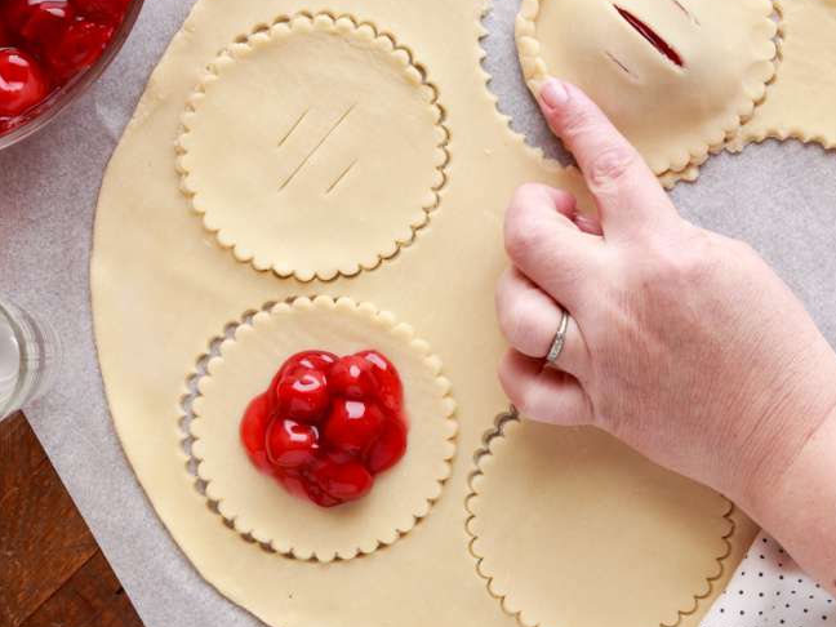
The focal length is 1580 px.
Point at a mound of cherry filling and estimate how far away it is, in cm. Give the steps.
Pixel: (328, 425)
Endpoints: (253, 462), (401, 388)
Size in the image = sqrt((401 - 253)^2 + (462 - 388)^2) = 165 px
Actual size: about 6.2 cm
Depth = focal length * actual size / size in the image = 1580 * 6.2 / 165 = 59.4 cm
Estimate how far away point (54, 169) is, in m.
0.62
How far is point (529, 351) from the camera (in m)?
0.58
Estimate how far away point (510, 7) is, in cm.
62.4
